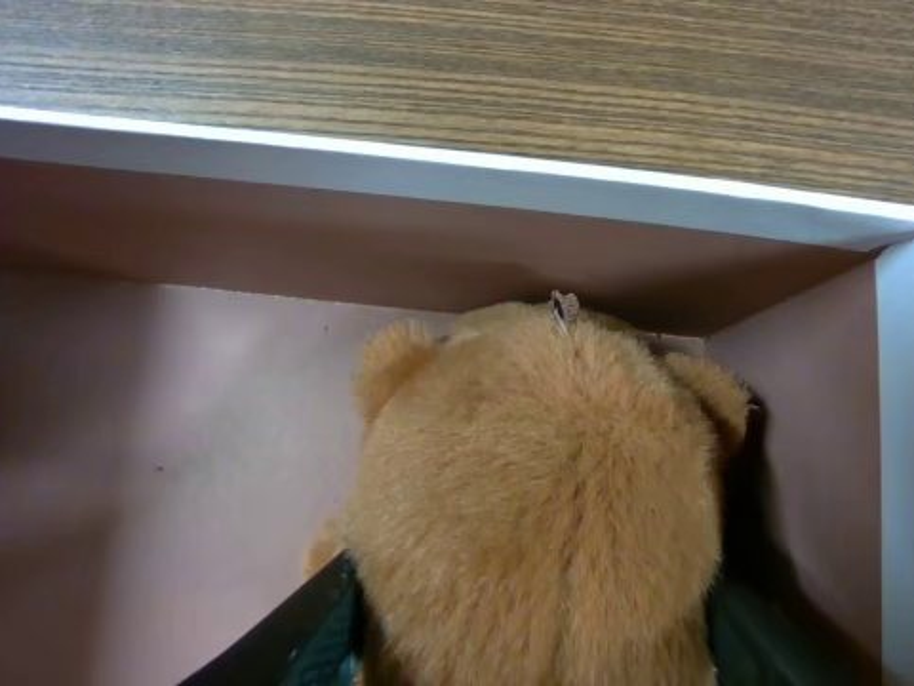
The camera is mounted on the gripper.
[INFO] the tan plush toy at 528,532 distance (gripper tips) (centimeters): 2.1
